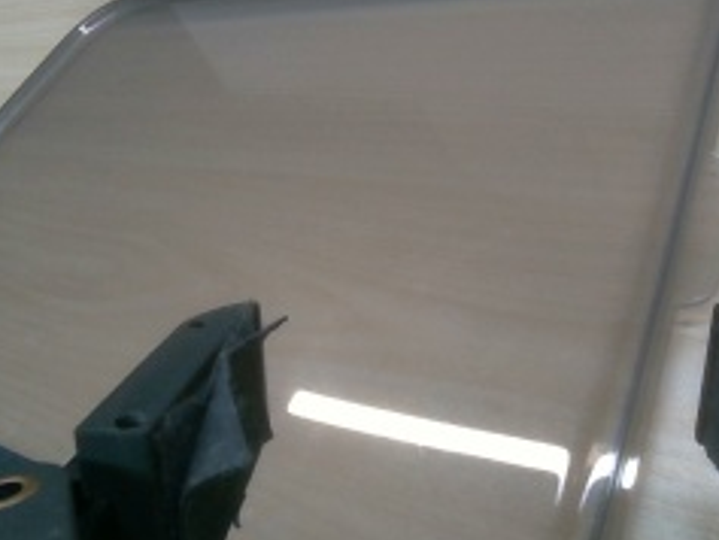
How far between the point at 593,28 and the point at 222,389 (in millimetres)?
194

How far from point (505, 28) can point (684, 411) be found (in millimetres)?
156

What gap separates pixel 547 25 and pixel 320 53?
95 millimetres

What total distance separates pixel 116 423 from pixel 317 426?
0.114 metres

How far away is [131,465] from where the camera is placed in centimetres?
6.6

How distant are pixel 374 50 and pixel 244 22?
0.083 metres

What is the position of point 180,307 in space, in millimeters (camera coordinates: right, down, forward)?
(-60, 13, 229)

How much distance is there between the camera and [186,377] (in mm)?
76

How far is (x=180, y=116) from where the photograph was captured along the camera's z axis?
0.294 meters

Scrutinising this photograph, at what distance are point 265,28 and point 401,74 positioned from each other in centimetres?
8.8

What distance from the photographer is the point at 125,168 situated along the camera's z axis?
290 millimetres

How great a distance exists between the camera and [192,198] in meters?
0.259

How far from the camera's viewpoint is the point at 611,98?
0.656ft

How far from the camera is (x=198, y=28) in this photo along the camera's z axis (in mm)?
329

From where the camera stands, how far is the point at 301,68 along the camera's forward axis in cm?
27.6

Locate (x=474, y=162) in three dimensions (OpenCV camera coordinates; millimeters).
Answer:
(37, -34, 209)

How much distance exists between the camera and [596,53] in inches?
8.39

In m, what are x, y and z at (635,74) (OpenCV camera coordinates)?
(0.087, -0.061, 0.201)

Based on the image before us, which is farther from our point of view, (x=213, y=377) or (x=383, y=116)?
(x=383, y=116)
